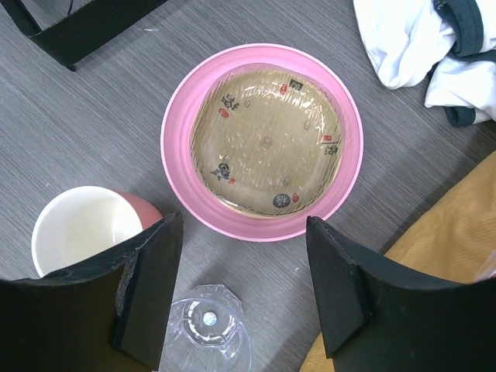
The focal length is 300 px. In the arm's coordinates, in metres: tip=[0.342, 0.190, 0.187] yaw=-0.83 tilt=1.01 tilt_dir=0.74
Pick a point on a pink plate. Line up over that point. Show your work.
Pink plate: at (233, 224)
Spot straight below the gripper: (246, 225)
Offset right in the image ~ -0.012 m
Offset up in the image ~ 0.002 m
Image right, in the arm's axes = (cos(yaw), sin(yaw)) = (cos(-0.83), sin(-0.83)) = (0.675, -0.738)
Image up, in the arm's axes = (-sin(yaw), cos(yaw)) = (0.738, 0.675)
Move = offset right * image right + offset up * image up = -0.012 * (0.675, -0.738) + 0.002 * (0.738, 0.675) = (-0.007, 0.010) m
Target = tip + move = (0.342, 0.190) + (-0.007, 0.010) = (0.335, 0.200) m
Distance to move = sqrt((-0.007)**2 + 0.010**2) = 0.012 m
Lined up before the move (within 0.02 m)? 0.012 < 0.02, so yes
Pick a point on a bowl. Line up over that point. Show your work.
Bowl: at (219, 176)
Spot straight below the gripper: (246, 225)
Offset right in the image ~ -0.027 m
Offset up in the image ~ 0.049 m
Image right, in the arm's axes = (cos(yaw), sin(yaw)) = (cos(-0.83), sin(-0.83)) = (0.675, -0.738)
Image up, in the arm's axes = (-sin(yaw), cos(yaw)) = (0.738, 0.675)
Move = offset right * image right + offset up * image up = -0.027 * (0.675, -0.738) + 0.049 * (0.738, 0.675) = (0.018, 0.053) m
Target = tip + move = (0.342, 0.190) + (0.018, 0.053) = (0.360, 0.243) m
Distance to move = sqrt(0.018**2 + 0.053**2) = 0.056 m
Lined up before the move (within 0.02 m)? 0.056 >= 0.02, so no
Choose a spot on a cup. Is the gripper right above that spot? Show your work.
Cup: at (90, 218)
Spot straight below the gripper: (246, 225)
Offset right in the image ~ -0.140 m
Offset up in the image ~ 0.004 m
Image right, in the arm's axes = (cos(yaw), sin(yaw)) = (cos(-0.83), sin(-0.83)) = (0.675, -0.738)
Image up, in the arm's axes = (-sin(yaw), cos(yaw)) = (0.738, 0.675)
Move = offset right * image right + offset up * image up = -0.140 * (0.675, -0.738) + 0.004 * (0.738, 0.675) = (-0.092, 0.106) m
Target = tip + move = (0.342, 0.190) + (-0.092, 0.106) = (0.250, 0.296) m
Distance to move = sqrt((-0.092)**2 + 0.106**2) = 0.140 m
Lined up (within 0.02 m)? 0.140 >= 0.02, so no
